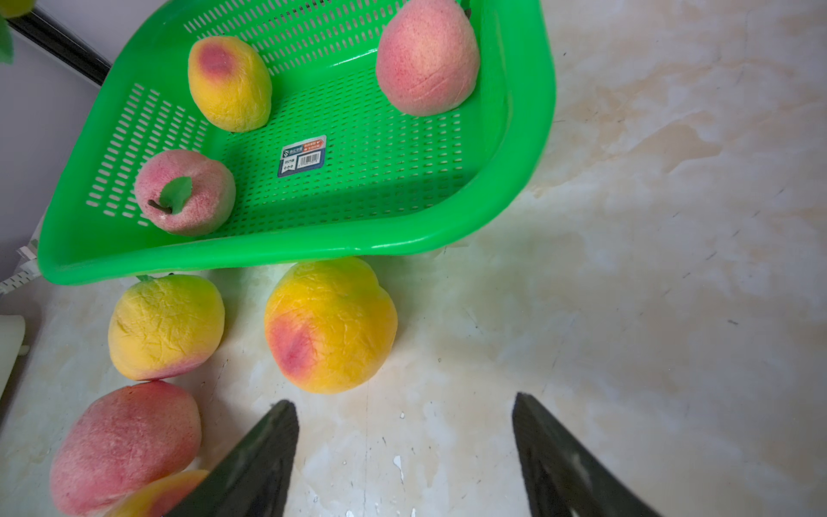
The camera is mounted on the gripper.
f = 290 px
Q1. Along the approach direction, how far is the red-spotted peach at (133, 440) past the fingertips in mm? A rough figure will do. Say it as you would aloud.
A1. Fifty-two millimetres

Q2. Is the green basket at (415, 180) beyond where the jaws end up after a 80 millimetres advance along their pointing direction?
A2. Yes

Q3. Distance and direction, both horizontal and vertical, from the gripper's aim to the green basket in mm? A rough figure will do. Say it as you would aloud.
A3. Seven millimetres right, thirty millimetres up

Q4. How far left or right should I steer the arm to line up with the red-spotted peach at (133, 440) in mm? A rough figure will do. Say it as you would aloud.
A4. One hundred seventy-five millimetres left

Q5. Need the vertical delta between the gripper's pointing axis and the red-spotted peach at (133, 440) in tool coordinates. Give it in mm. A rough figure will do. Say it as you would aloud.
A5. Ninety-eight millimetres down

